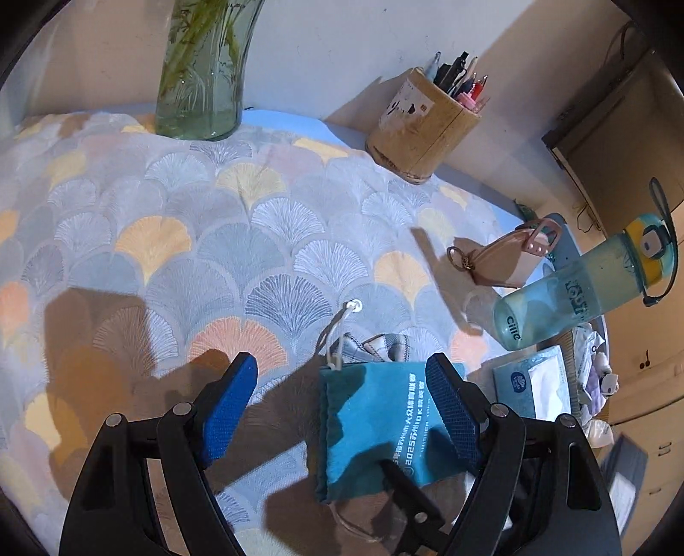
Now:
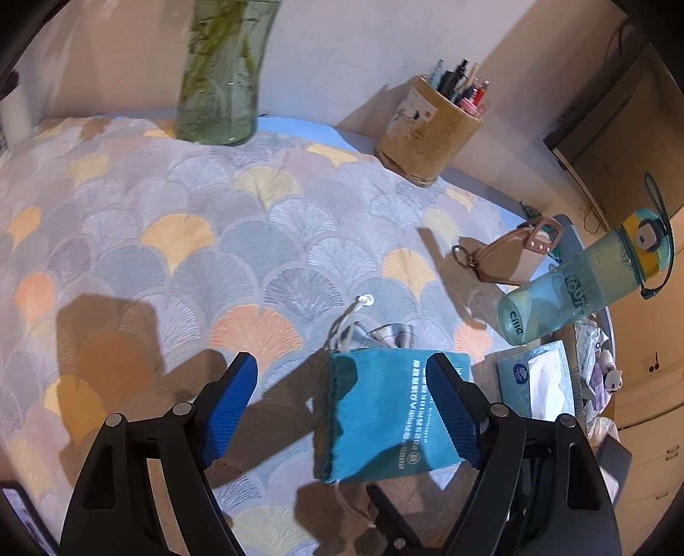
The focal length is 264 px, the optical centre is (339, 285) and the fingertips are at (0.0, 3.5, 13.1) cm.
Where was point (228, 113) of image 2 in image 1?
[209, 106]
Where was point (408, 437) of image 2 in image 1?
[400, 452]
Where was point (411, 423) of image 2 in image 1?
[404, 437]
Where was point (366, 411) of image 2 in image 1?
[359, 429]
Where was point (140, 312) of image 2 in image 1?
[114, 327]
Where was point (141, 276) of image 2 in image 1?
[115, 287]
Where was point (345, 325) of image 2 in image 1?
[334, 337]
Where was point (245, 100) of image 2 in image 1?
[228, 92]
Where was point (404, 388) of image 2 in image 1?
[399, 404]
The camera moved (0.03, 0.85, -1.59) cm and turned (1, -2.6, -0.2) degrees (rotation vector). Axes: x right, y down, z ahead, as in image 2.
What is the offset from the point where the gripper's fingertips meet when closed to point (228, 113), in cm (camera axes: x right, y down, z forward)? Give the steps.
Same point in image 1: (209, 106)
Lens distortion: too large to triangulate
Depth ≈ 19.5 cm
Right of the camera ≈ -10.6 cm
Down from the camera ≈ -16.4 cm
From the fingertips = (right, down, depth) - fingertips = (-10.6, -16.4, 19.5) - (0.0, 3.5, 13.1) = (-10.6, -19.9, 6.4) cm
Is that point where the fingertips would close? no
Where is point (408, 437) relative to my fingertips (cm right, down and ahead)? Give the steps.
Same point in image 1: (400, 452)
Lens distortion: too large to triangulate
Depth ≈ 15.3 cm
Right of the camera ≈ 4.7 cm
Down from the camera ≈ 10.3 cm
From the fingertips = (right, down, depth) - fingertips = (4.7, 10.3, 15.3) - (0.0, 3.5, 13.1) = (4.7, 6.8, 2.2) cm
Is that point where the fingertips would close? no
